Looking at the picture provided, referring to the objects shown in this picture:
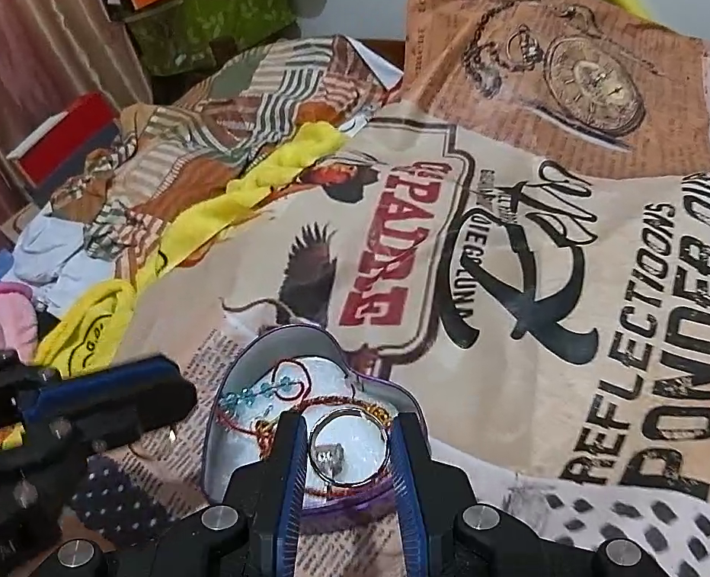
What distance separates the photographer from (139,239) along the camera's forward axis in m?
0.640

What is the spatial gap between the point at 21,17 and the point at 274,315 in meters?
1.739

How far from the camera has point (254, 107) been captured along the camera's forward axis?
911mm

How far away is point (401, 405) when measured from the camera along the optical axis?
0.205 m

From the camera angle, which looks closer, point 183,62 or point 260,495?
point 260,495

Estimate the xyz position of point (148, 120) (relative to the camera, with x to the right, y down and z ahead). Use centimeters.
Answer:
(-42.3, -35.3, 86.9)

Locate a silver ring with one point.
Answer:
[352,410]

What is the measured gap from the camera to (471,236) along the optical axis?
281mm

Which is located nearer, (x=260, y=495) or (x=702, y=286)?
(x=260, y=495)

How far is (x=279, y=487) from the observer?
3.38 inches

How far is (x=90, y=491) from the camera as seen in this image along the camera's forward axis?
0.223 meters

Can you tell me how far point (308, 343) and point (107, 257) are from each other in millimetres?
539

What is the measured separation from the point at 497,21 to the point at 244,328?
0.446 metres

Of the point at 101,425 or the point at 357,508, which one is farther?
the point at 357,508

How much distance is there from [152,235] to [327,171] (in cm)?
39.8

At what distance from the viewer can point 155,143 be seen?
810 mm

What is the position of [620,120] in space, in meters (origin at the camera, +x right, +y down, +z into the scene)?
(0.292, -0.188, 0.437)

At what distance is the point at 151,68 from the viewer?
1.514 meters
